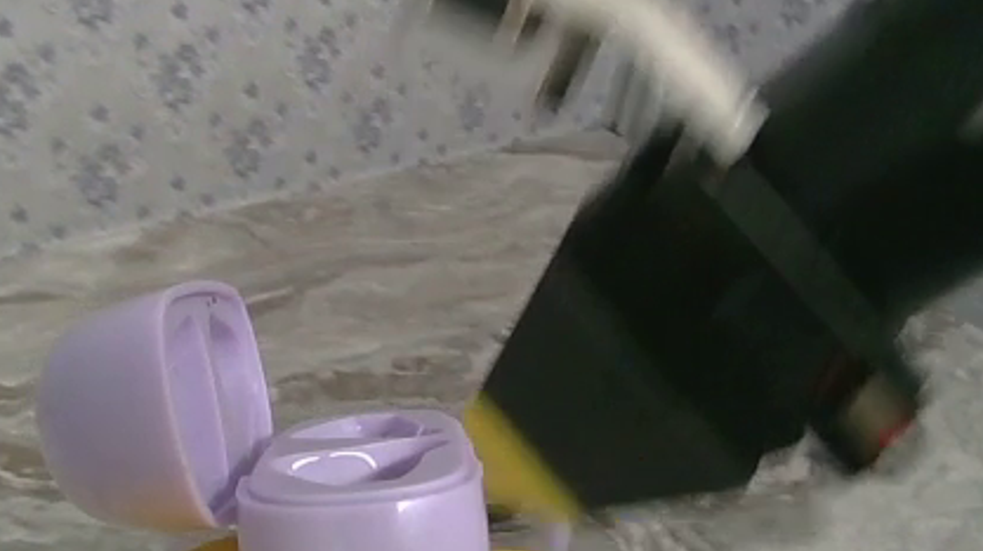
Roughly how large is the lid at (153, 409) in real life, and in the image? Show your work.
Real span ≈ 1.9 cm
Edges: (128, 301), (182, 532)
Apparent span = √((182 − 128)² + (532 − 301)²) = 237 px
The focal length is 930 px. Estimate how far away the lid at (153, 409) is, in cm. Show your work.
Depth = focal length × real span ÷ apparent span = 930 × 1.9 ÷ 237 = 7.5 cm
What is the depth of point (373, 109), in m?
0.760
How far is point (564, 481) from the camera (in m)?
0.195
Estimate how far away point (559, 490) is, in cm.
19.6
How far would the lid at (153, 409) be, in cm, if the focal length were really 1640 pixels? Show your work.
Depth = focal length × real span ÷ apparent span = 1640 × 1.9 ÷ 237 = 13.1 cm
